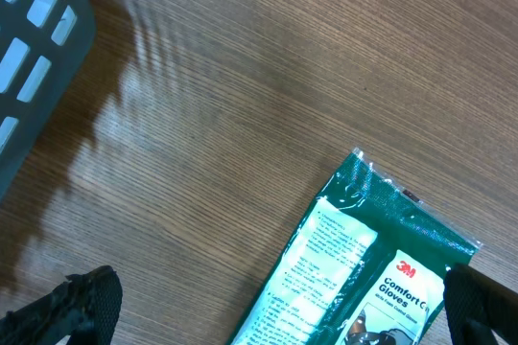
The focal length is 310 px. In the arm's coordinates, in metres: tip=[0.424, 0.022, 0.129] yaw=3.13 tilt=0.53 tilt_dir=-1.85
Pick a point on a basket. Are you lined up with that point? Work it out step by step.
Basket: at (66, 57)
Where the gripper would land: (253, 228)
Offset right in the picture: about -0.119 m
Offset up in the picture: about 0.110 m
Picture right, in the arm's axes = (cos(yaw), sin(yaw)) = (cos(3.13), sin(3.13)) = (-1.000, 0.012)
Picture up, in the arm's axes = (-sin(yaw), cos(yaw)) = (-0.012, -1.000)
Move = offset right * picture right + offset up * picture up = -0.119 * (-1.000, 0.012) + 0.110 * (-0.012, -1.000) = (0.118, -0.111) m
Goal = tip + move = (0.424, 0.022) + (0.118, -0.111) = (0.542, -0.089) m
Length of the move = sqrt(0.118^2 + (-0.111)^2) = 0.162 m
Lined up (within 0.02 m)? 0.162 >= 0.02, so no
